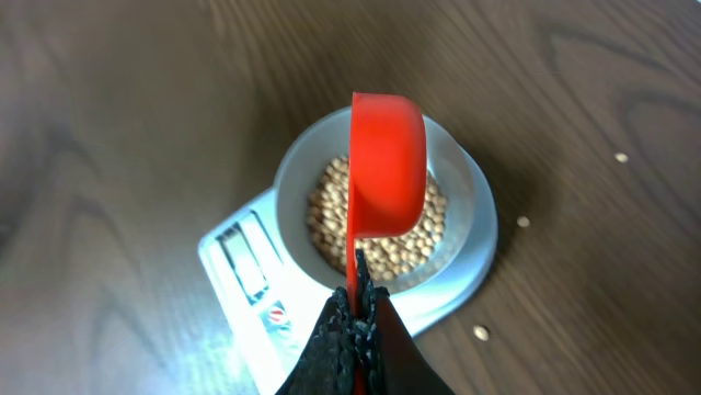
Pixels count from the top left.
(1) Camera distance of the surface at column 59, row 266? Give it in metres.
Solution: ~0.339 m
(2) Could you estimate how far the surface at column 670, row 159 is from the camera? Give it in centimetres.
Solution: ~26.2 cm
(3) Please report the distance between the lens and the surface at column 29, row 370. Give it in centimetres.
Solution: ~31.3 cm
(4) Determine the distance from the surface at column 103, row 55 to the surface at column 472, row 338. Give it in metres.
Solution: ~0.492 m
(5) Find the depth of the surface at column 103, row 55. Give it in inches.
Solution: ~16.4 in
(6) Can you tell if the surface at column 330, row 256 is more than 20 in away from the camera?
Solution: no
